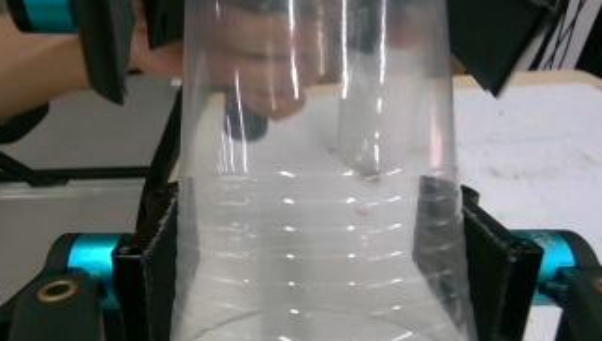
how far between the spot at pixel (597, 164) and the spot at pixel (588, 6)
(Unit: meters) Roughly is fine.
1.03m

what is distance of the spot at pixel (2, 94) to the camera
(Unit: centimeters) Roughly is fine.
31cm

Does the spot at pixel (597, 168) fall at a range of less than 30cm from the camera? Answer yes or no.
No

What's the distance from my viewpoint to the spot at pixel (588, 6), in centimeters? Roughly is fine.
118cm

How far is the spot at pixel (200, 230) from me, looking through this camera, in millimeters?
108mm

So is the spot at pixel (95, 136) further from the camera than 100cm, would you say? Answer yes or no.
Yes

